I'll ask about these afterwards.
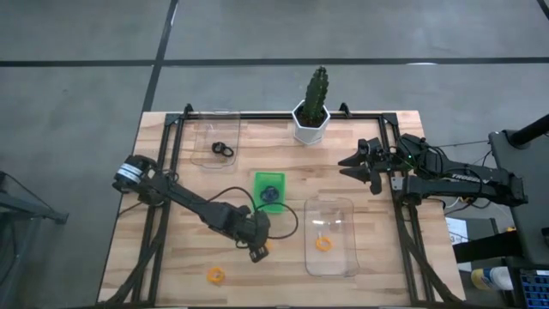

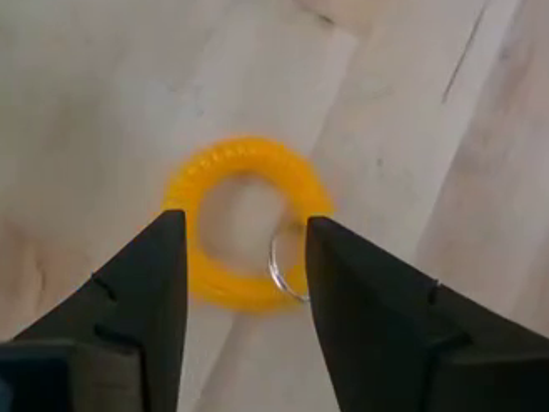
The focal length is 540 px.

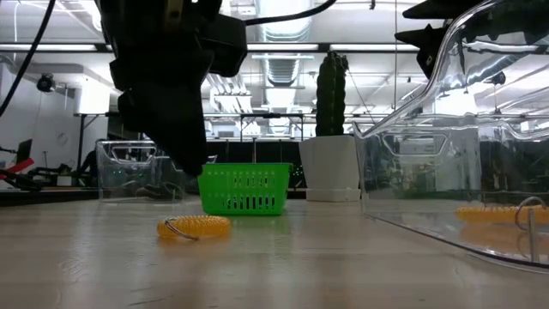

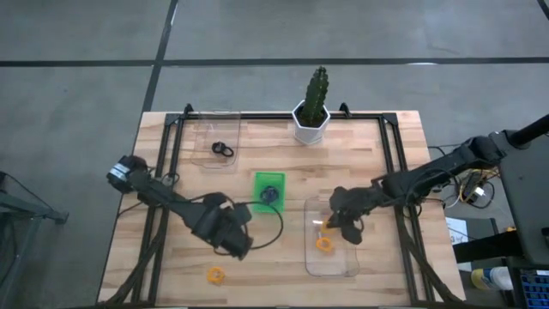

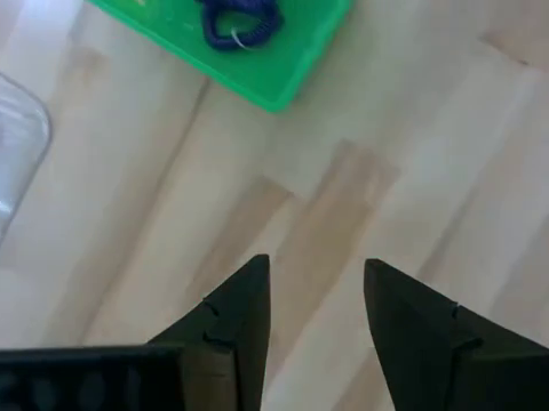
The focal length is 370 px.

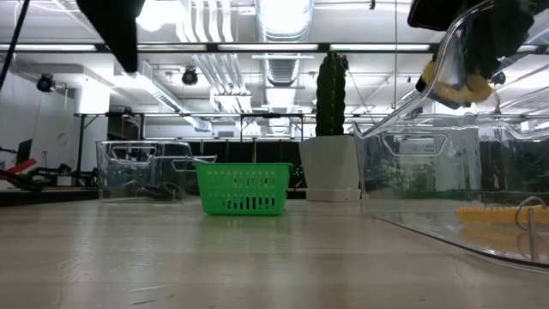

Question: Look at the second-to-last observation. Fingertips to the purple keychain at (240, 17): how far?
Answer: about 218 mm

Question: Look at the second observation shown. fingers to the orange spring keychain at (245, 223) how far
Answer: about 65 mm

